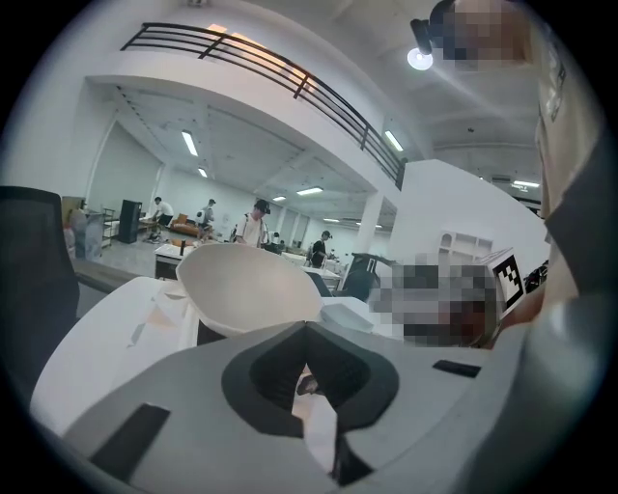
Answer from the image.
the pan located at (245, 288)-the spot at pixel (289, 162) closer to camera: The pan located at (245, 288)
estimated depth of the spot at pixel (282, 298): 0.37 metres
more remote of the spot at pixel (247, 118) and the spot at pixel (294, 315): The spot at pixel (247, 118)
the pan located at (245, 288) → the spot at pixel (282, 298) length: 0.10 metres
